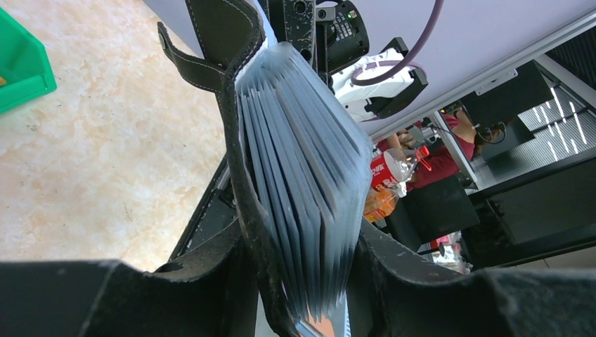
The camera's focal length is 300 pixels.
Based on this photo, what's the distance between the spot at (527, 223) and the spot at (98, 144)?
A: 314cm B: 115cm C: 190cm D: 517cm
D

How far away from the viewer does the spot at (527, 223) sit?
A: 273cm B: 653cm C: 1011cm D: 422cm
D

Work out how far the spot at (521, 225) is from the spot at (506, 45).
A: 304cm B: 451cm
B

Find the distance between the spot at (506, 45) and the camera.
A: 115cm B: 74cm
B

